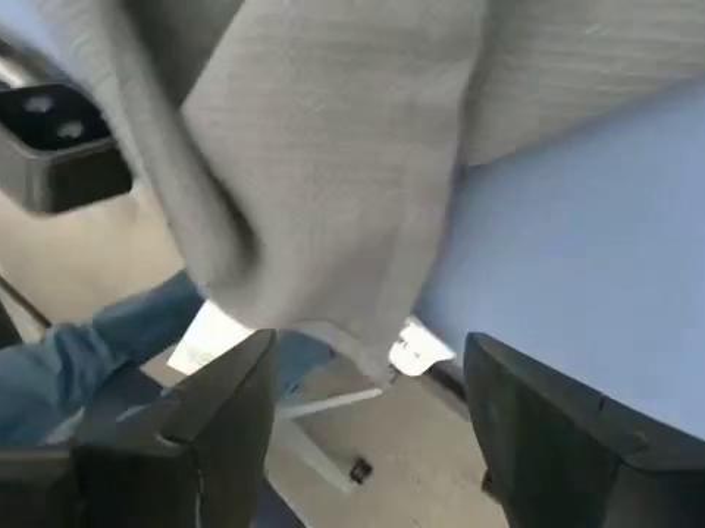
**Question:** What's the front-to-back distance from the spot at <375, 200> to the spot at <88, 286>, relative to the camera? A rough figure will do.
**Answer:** 1552 millimeters

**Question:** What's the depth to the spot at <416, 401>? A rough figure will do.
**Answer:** 1089 millimeters

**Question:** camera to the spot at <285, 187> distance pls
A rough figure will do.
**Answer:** 138 millimeters

